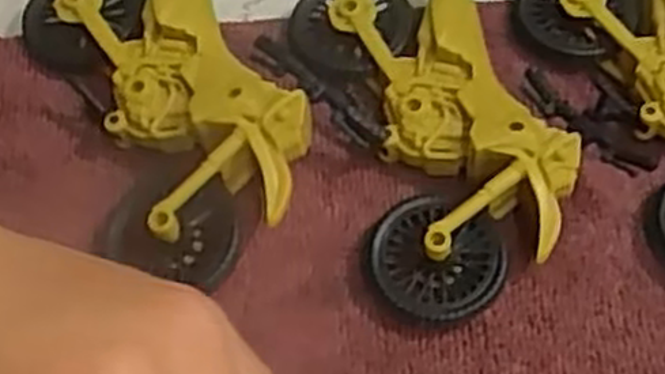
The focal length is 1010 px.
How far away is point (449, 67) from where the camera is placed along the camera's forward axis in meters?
0.29

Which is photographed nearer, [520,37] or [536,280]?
[536,280]

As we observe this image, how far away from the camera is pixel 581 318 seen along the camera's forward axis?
0.886ft

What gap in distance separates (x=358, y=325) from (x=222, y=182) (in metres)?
0.05

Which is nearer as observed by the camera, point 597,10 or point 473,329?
point 473,329

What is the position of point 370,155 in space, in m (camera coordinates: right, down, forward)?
(0.011, -0.009, 0.294)

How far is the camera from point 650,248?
281 millimetres

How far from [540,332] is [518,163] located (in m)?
0.05

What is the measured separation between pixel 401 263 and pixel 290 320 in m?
0.03

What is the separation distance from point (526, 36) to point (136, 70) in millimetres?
120

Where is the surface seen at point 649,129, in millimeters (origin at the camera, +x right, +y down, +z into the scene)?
(92, -17, 290)

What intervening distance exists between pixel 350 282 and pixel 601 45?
11.0 centimetres

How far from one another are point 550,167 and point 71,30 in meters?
0.15

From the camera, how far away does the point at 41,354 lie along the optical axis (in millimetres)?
177

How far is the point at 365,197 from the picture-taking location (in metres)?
0.29

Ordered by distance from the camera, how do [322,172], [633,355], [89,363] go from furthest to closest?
[322,172] > [633,355] > [89,363]

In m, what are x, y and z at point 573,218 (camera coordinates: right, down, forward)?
(0.068, 0.009, 0.283)

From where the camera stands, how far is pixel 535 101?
0.29 metres

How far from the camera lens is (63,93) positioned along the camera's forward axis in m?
0.30

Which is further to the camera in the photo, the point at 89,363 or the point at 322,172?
the point at 322,172

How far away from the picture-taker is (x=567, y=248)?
27.9cm

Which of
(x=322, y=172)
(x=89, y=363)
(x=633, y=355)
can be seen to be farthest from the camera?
(x=322, y=172)

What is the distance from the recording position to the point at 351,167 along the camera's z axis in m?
0.29
